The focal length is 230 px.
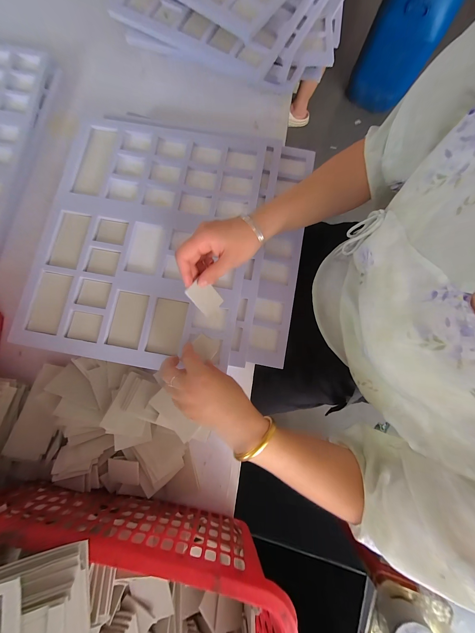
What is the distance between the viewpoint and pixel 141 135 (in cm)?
42.2

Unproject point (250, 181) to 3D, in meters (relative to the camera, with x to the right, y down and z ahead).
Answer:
(0.023, -0.246, 0.415)

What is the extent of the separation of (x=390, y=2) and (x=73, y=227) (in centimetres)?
155.6

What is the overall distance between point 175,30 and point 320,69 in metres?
0.308

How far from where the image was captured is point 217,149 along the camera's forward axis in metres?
0.419

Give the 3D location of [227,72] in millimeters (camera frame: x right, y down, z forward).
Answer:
(-21, -502, 468)

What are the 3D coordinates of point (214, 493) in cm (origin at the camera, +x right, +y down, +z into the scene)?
(-4.1, 30.9, 39.8)

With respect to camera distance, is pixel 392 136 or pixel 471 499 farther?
pixel 392 136

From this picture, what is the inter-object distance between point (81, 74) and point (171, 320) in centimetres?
62.9

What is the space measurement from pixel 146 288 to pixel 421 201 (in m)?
0.367

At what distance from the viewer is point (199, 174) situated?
16.34 inches

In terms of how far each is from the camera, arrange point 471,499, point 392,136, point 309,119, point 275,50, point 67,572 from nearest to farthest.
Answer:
point 471,499 → point 67,572 → point 392,136 → point 275,50 → point 309,119

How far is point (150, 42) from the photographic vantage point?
1.532 ft

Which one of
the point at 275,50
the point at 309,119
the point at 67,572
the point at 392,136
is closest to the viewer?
the point at 67,572

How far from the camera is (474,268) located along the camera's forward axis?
17.1 cm

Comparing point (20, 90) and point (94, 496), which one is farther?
point (20, 90)

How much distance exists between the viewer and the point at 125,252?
1.276 feet

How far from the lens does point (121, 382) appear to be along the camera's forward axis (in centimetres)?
37.3

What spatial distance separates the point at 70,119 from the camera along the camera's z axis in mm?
483

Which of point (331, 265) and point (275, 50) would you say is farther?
point (275, 50)

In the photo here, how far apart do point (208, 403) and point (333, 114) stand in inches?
72.40

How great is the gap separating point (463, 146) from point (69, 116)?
0.680 metres

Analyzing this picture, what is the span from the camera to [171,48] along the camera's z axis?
0.461 metres
